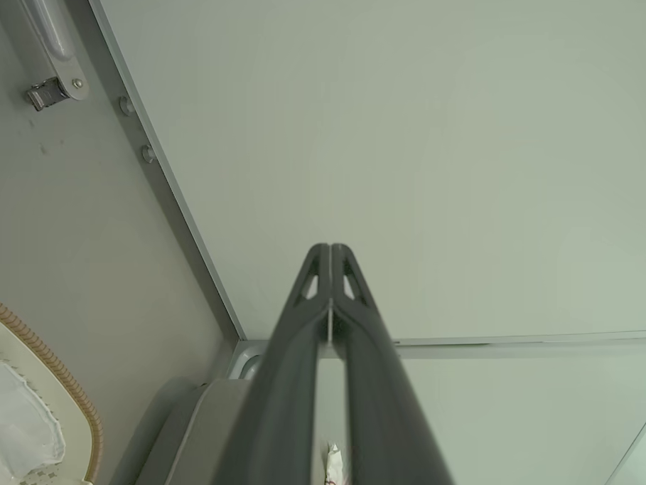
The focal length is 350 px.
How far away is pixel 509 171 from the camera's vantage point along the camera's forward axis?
597 millimetres

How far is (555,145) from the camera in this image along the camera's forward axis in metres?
0.56

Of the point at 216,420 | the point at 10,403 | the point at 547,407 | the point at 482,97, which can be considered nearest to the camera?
the point at 10,403

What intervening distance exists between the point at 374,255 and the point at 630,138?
47.8 cm

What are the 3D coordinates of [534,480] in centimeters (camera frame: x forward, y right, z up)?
(113.2, 70.6, -79.4)

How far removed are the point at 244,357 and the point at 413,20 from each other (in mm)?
896

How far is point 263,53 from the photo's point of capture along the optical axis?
555 mm

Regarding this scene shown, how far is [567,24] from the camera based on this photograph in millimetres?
461

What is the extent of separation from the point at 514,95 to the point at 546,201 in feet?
0.67

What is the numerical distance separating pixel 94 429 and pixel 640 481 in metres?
1.56

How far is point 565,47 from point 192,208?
0.71 meters

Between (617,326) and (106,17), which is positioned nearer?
(106,17)

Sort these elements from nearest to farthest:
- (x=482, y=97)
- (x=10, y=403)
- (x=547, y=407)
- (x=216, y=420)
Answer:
1. (x=10, y=403)
2. (x=482, y=97)
3. (x=216, y=420)
4. (x=547, y=407)

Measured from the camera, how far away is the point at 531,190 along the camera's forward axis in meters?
0.61

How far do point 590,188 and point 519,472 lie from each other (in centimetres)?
102.3

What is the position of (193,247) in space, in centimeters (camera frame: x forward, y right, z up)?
(88.8, -33.4, -1.2)

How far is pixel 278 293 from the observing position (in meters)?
0.85

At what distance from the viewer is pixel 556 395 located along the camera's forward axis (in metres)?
0.90

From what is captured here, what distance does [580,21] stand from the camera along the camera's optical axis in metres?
0.46

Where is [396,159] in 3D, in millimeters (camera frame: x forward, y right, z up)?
(627, 134, 151)

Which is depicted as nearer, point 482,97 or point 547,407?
point 482,97

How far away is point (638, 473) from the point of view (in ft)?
3.41
